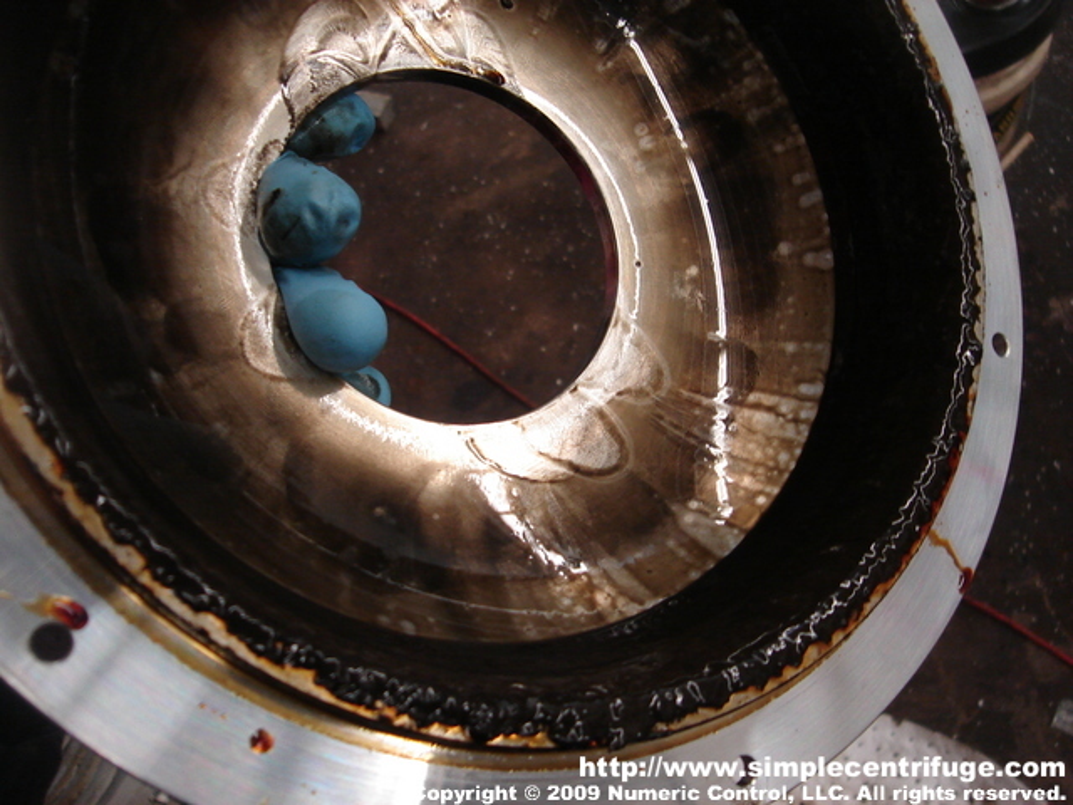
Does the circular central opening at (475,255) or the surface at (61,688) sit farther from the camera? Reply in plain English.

The circular central opening at (475,255) is deeper.

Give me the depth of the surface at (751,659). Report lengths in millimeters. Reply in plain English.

I'd say 106 millimeters.

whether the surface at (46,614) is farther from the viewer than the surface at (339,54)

No.

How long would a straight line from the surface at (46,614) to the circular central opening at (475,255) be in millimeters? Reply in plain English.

Roughly 120 millimeters in a straight line.

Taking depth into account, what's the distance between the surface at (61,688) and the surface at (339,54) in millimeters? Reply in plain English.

They're about 80 millimeters apart.

